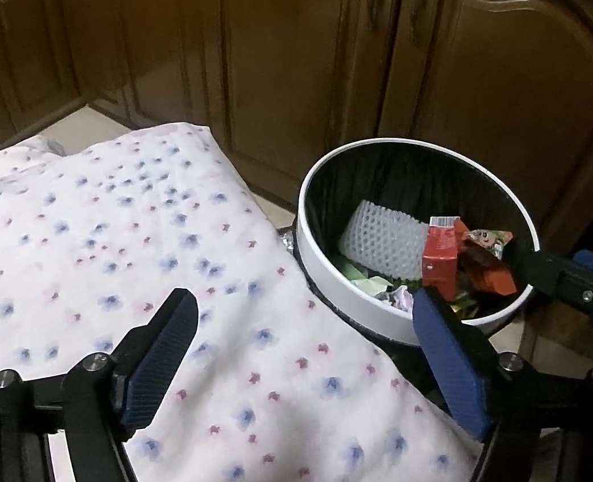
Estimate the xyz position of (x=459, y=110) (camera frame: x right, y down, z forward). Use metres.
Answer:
(0.272, -0.210, 0.509)

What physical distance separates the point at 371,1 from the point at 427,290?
0.525 metres

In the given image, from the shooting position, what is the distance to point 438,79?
49.5cm

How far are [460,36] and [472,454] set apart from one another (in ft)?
1.731

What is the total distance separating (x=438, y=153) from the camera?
314 millimetres

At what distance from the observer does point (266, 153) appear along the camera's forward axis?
846mm

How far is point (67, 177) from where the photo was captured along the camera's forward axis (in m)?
0.301

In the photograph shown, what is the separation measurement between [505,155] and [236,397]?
1.812 feet

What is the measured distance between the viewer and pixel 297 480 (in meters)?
0.153

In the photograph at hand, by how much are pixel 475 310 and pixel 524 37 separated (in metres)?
0.394

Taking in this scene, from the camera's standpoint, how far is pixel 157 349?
8.6 centimetres

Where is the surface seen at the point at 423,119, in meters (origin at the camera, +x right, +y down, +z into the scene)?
(0.223, -0.208, 0.559)

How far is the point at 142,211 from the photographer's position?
279mm

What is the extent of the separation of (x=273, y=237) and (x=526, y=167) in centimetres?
48.2

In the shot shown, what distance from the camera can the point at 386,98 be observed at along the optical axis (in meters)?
0.570

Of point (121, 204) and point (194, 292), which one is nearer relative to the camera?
point (194, 292)

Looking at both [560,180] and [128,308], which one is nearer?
[128,308]

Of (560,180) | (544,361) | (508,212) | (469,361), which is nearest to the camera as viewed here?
(469,361)

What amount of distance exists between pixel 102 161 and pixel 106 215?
8.5cm

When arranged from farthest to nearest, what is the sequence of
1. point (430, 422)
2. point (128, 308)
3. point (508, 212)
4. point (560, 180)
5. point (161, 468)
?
point (560, 180)
point (508, 212)
point (128, 308)
point (430, 422)
point (161, 468)

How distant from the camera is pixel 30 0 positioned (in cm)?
82.2

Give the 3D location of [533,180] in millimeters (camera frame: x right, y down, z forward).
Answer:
(409, -93, 501)

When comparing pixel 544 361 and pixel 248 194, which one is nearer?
pixel 248 194
